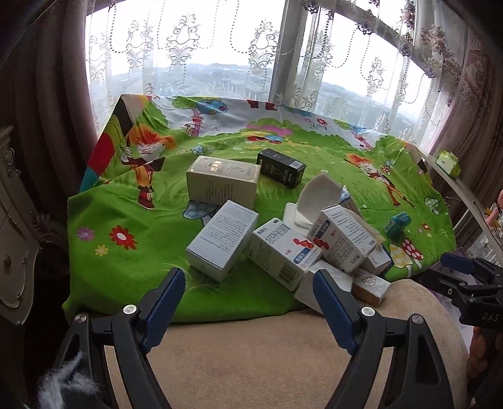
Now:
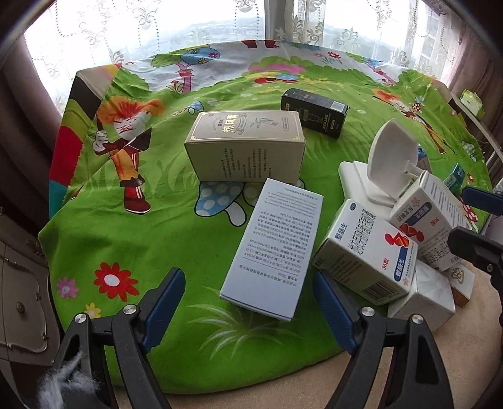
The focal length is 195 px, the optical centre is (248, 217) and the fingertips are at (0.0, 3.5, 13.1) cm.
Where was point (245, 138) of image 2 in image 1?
[221, 176]
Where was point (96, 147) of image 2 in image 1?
[122, 158]
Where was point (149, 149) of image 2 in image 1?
[160, 171]
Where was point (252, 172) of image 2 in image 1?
[223, 199]
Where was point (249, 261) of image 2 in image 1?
[206, 235]
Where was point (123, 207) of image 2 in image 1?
[137, 201]
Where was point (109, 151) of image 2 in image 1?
[131, 164]
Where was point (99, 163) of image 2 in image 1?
[122, 169]
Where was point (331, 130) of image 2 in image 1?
[288, 181]
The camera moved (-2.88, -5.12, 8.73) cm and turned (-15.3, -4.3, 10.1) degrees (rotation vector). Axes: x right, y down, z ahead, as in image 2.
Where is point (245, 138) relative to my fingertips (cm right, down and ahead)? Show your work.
Match in image 1: (221, 176)
Lens distortion: small
Corrected for the turn = (221, 176) rotated by (15.3, 4.3, -10.1) degrees = (222, 123)
Parallax in x = 222 - 245 = -23 px
Pixels from centre = 222 - 248 = -26 px
Depth = (focal length × move right - pixels from centre × move ahead) / parallax = (195 × (-2.88) - (-26) × 8.73) / (-23) = (-561.6 - (-226.98)) / (-23) = -334.62 / (-23) = 14.5 cm
Right of the camera ≈ -0.2 cm
Down from the camera ≈ -6.3 cm
Offset = (right, down, depth) - fingertips = (-0.2, -6.3, 14.5) - (0.0, 3.5, 13.1) = (-0.2, -9.8, 1.4) cm
Between the fingers? no
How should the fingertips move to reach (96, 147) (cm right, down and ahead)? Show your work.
Match in image 1: (122, 158)
Lens distortion: too large to triangulate
Depth ≈ 19.0 cm
Right of the camera ≈ -20.5 cm
Down from the camera ≈ -9.5 cm
Offset = (right, down, depth) - fingertips = (-20.5, -9.5, 19.0) - (0.0, 3.5, 13.1) = (-20.5, -13.0, 5.9) cm
Between the fingers? no
